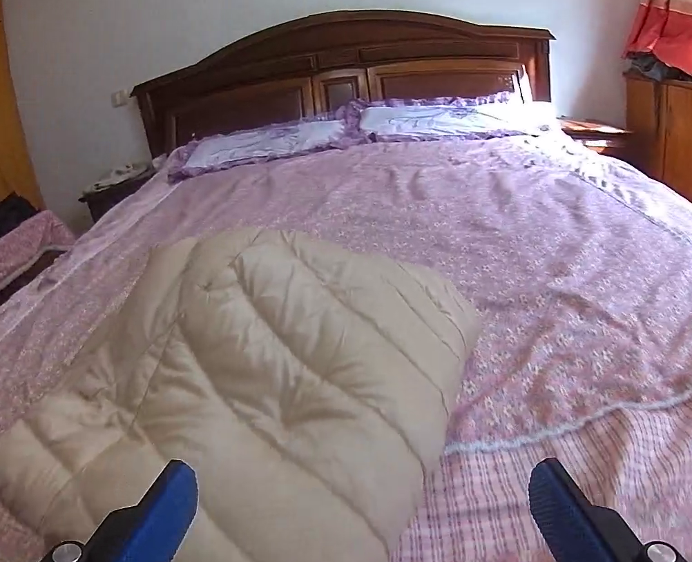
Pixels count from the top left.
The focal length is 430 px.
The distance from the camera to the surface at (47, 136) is 2.06 m.
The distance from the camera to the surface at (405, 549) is 0.21 m.
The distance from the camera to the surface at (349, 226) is 0.70 m.
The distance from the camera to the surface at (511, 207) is 0.70 m.
